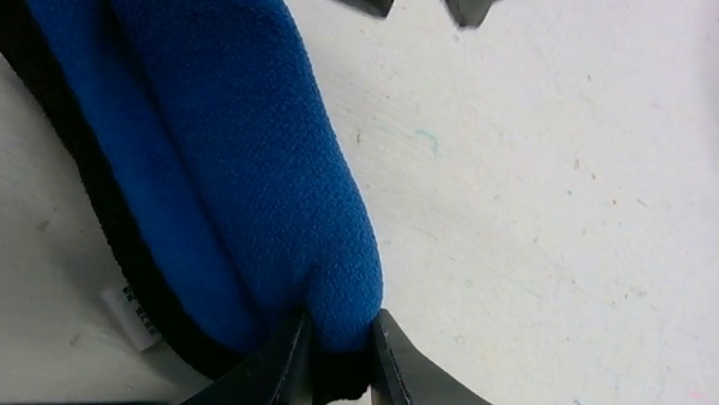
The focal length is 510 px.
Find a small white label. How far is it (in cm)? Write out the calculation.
Location: (129, 314)
Opposite edges: (112, 287), (150, 346)
Span in pixels = sqrt((150 - 112)**2 + (346 - 287)**2) = 70 px
Physical span ~ 2.0 cm
Depth = focal length * physical span / span in pixels = 510 * 2.0 / 70 = 14.6 cm
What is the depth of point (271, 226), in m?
0.131
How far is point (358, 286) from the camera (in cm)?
13.1
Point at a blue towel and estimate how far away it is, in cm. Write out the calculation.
Location: (175, 46)
Opposite edges: (100, 219), (318, 92)
Span in pixels = sqrt((318 - 100)**2 + (219 - 92)**2) = 252 px
Physical span ~ 6.9 cm
Depth = focal length * physical span / span in pixels = 510 * 6.9 / 252 = 14.0 cm
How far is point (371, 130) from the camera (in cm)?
20.4
